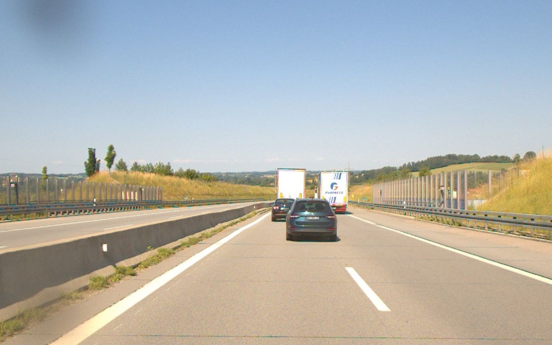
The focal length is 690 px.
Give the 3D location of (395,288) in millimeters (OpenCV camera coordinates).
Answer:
(2041, 1879, 11703)

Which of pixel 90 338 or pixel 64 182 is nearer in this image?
pixel 90 338

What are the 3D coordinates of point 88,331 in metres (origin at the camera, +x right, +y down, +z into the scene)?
(-2.11, 1.71, 7.83)

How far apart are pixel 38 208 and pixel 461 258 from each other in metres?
37.3

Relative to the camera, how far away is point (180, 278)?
12945mm

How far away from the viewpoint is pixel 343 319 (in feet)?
28.3

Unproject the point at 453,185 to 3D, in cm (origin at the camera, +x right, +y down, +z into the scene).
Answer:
(1225, 84, 4740)

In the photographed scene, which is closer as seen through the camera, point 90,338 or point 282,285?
point 90,338

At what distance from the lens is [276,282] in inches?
485

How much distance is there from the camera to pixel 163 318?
8635 millimetres

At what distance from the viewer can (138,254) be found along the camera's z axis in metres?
15.4

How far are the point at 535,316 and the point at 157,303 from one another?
520 centimetres

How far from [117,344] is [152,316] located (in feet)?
5.73

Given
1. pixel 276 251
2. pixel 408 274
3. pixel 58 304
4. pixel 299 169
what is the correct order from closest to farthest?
pixel 58 304 → pixel 408 274 → pixel 276 251 → pixel 299 169

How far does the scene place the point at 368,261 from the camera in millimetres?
16604

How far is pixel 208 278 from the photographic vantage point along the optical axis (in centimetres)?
1292

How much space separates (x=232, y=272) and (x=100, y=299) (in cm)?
401

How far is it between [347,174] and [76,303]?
54996 mm

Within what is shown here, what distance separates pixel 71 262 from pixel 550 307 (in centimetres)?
726

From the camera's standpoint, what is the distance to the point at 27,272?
30.3ft

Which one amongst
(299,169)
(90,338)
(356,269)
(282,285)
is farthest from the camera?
(299,169)

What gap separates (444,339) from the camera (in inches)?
292
